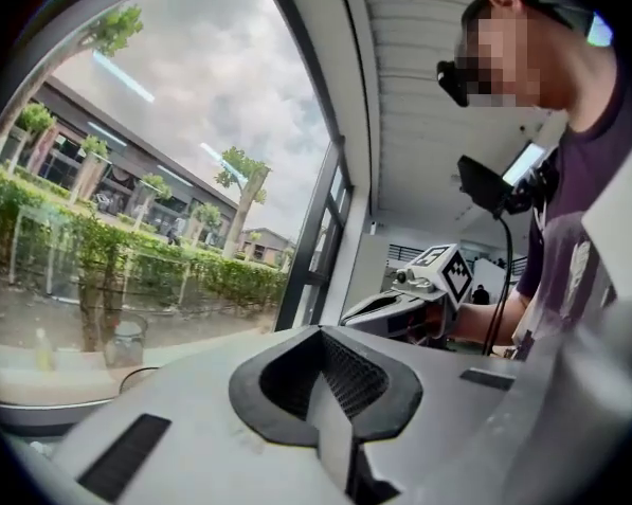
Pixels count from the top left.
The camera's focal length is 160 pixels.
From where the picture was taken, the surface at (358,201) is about 2.15 metres away.
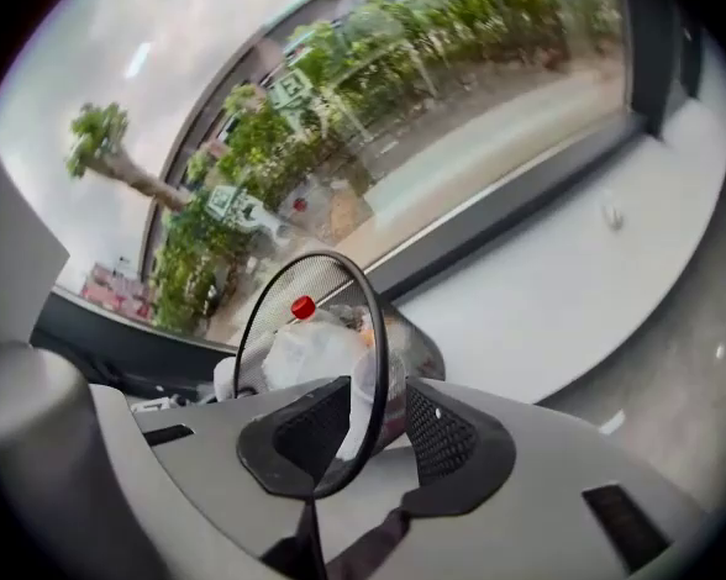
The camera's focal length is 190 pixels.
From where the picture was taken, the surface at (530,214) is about 0.29 metres away.
